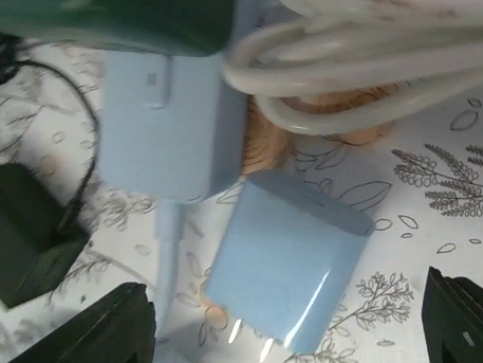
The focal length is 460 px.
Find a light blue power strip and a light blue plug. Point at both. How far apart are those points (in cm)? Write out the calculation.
Light blue power strip: pixel (171, 127), depth ≈ 14.3 cm
Light blue plug: pixel (288, 259), depth ≈ 13.4 cm
Offset in the image plane ≈ 5.4 cm
Depth offset = 14.3 − 13.4 = 0.9 cm
Distance = √(offset in the image plane² + depth offset²) = √(5.4² + 0.9²) = 5.5 cm
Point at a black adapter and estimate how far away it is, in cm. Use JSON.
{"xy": [13, 233], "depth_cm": 17.1}
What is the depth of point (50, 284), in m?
0.189
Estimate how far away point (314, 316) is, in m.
0.135
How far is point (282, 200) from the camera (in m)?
0.134
